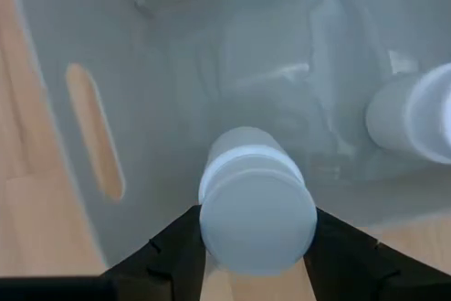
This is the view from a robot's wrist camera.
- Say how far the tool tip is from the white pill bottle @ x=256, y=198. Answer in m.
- 0.026 m
